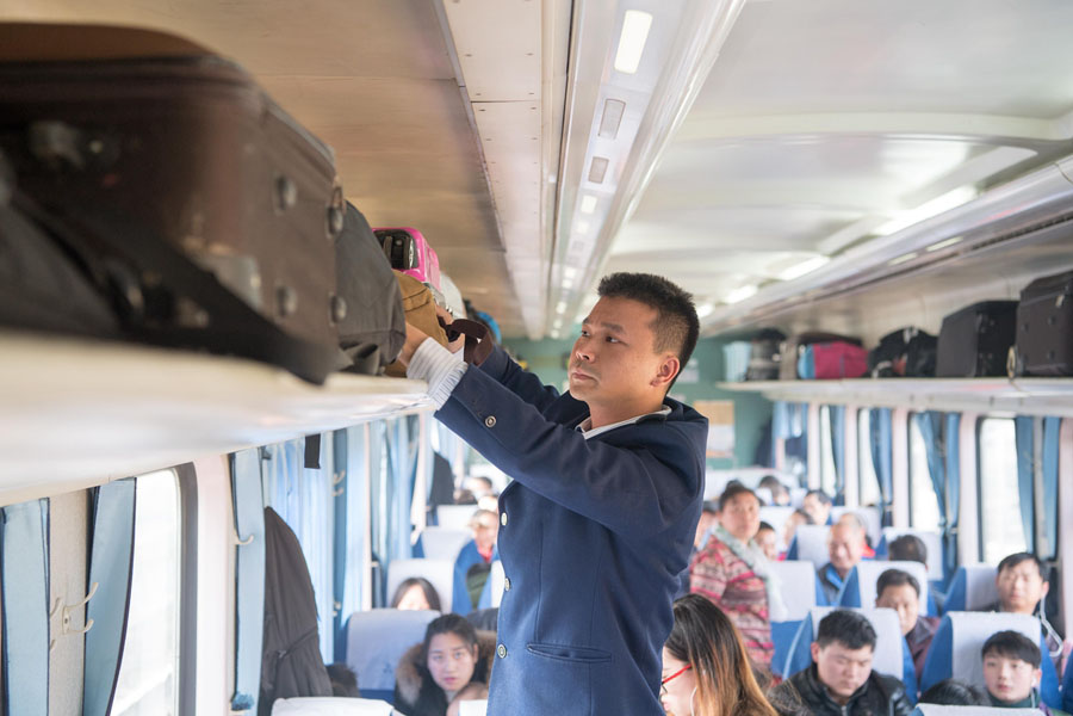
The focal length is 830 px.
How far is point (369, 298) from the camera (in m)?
1.155
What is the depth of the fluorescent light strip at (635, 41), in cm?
174.2
